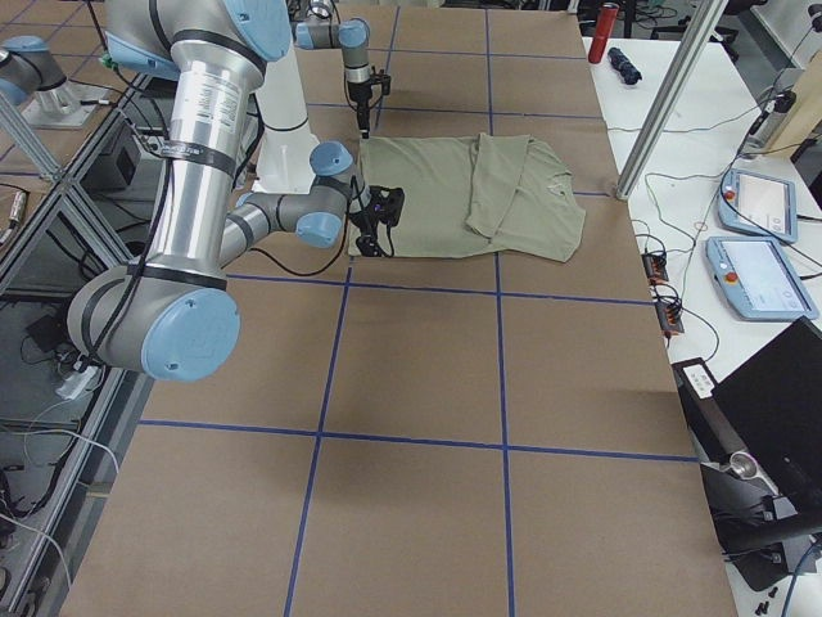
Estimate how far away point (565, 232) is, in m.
1.36
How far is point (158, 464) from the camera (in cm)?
98.5
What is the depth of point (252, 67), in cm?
60.6
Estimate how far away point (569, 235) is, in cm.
135.2
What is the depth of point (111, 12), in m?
0.63
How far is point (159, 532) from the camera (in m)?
0.91
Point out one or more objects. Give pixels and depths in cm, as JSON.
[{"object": "black box under frame", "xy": [109, 171], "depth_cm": 238.6}, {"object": "black power adapter", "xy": [695, 379], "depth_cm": 113.8}, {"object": "red cardboard tube", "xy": [606, 21], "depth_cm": 195.6}, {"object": "aluminium frame post", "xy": [705, 21], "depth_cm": 102.1}, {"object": "folded navy umbrella", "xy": [623, 64], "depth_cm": 203.1}, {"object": "orange black connector block", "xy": [654, 262], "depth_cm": 137.7}]
